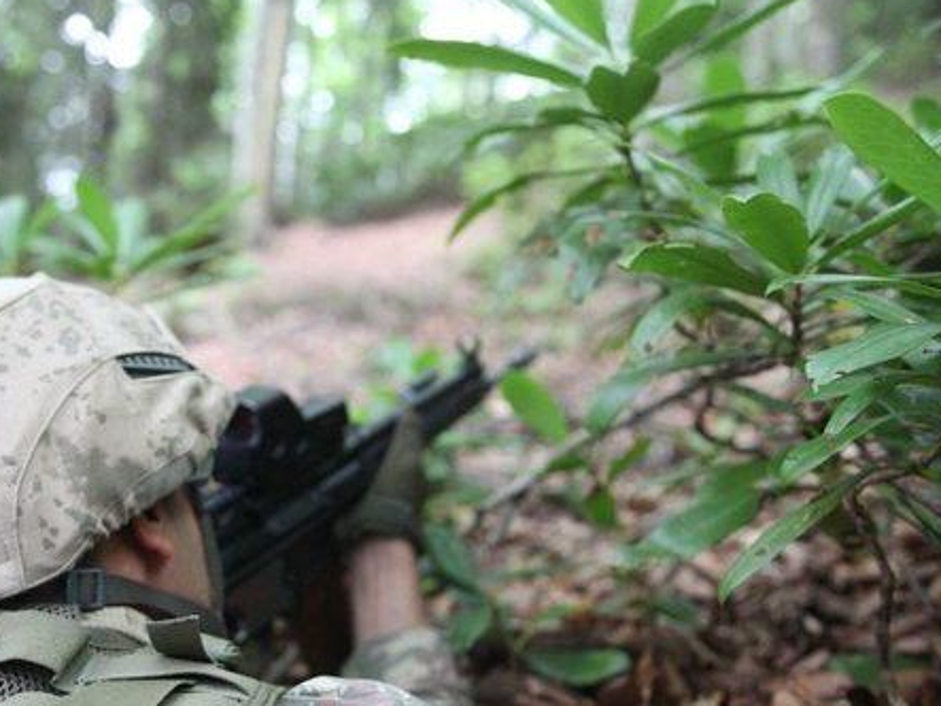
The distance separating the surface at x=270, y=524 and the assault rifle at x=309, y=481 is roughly 6.6 cm.
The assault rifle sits 100.4 cm from the camera.
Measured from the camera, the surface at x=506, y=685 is 99.6 cm away.
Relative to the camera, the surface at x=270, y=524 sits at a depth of 95.9 cm.
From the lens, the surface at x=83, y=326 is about 72.3 cm away.
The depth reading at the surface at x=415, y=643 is 91.4 cm.
